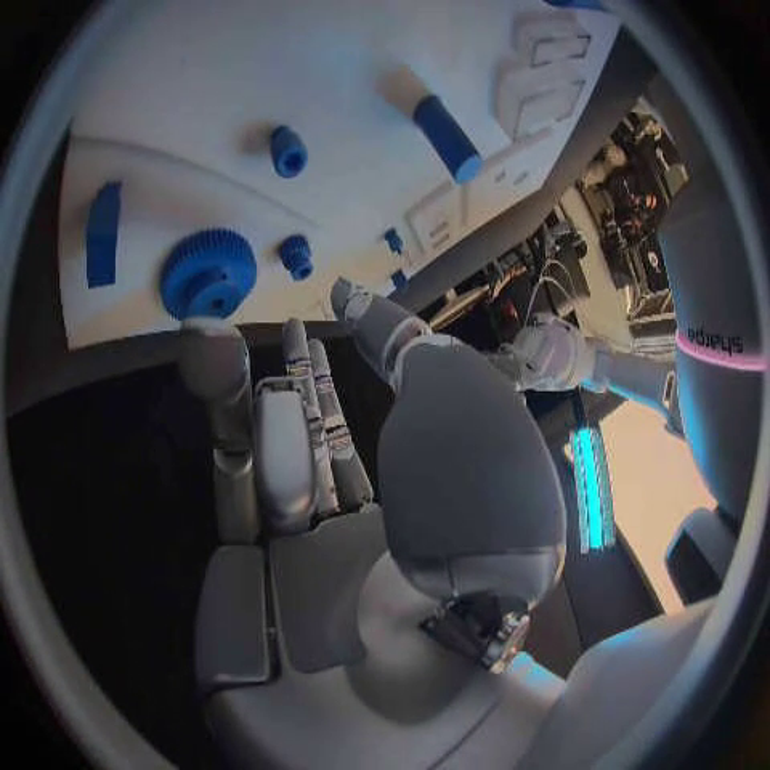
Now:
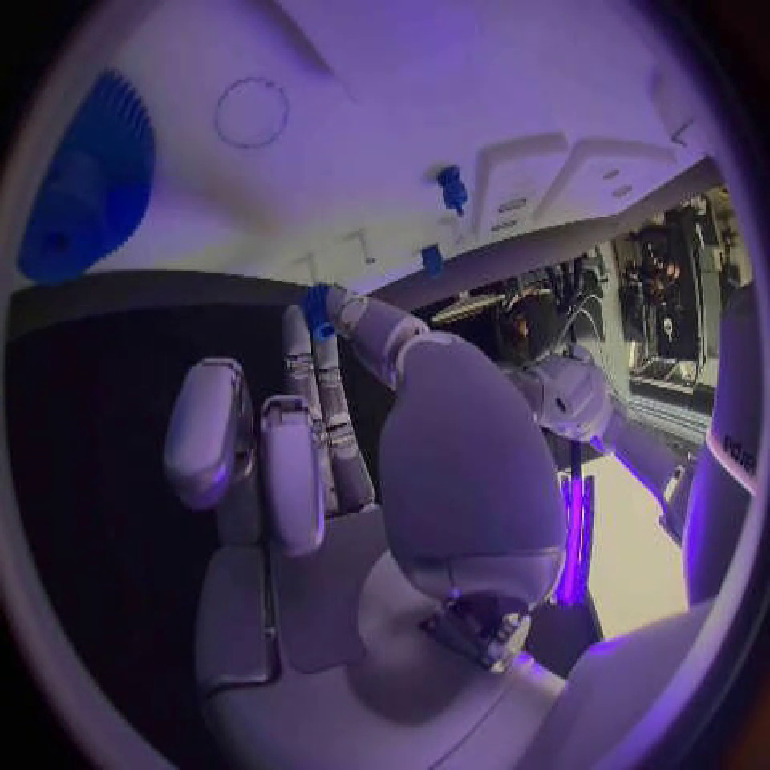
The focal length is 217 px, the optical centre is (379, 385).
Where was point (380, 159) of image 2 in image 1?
[350, 242]
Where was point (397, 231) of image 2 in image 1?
[369, 271]
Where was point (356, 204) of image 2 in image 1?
[342, 266]
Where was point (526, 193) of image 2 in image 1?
[445, 218]
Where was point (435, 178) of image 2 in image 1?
[382, 238]
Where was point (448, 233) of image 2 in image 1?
[404, 261]
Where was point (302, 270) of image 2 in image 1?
[317, 310]
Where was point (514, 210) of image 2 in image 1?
[441, 231]
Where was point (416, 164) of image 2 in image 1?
[369, 236]
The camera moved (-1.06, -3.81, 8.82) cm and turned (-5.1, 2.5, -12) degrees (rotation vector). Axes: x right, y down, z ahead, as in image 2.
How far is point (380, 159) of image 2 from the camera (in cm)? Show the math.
Same point in image 1: (350, 242)
Lens distortion: too large to triangulate
Depth ≈ 8.1 cm
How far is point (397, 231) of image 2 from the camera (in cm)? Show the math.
Same point in image 1: (369, 271)
Lens distortion: too large to triangulate
Depth ≈ 15.8 cm
